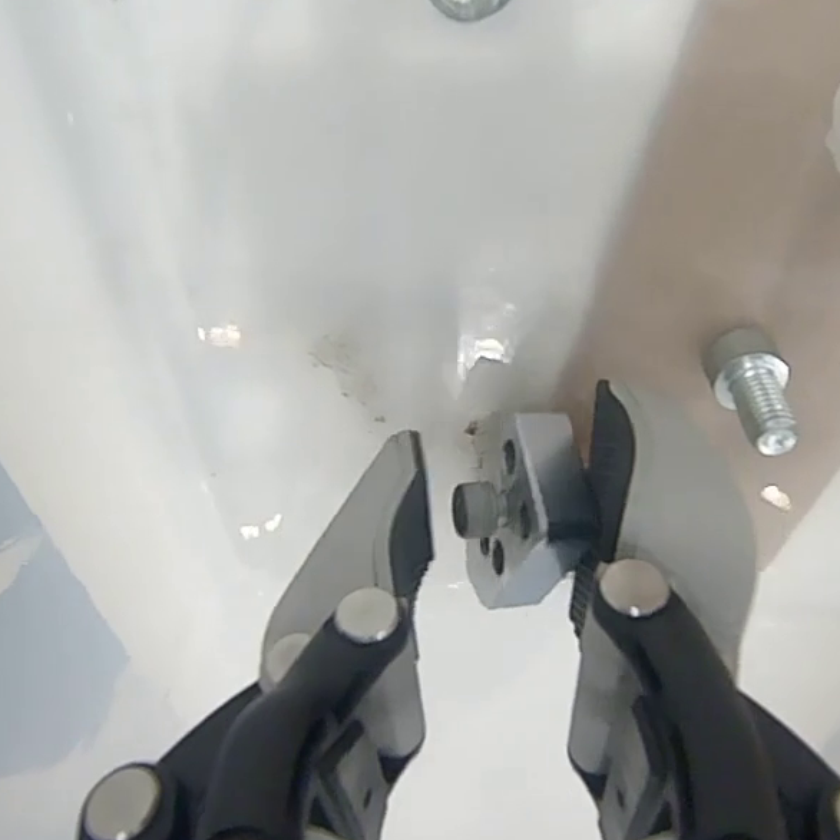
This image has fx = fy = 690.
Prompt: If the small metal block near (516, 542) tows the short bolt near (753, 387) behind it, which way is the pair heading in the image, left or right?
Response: left

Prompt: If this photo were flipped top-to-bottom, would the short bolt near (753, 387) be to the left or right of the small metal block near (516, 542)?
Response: right

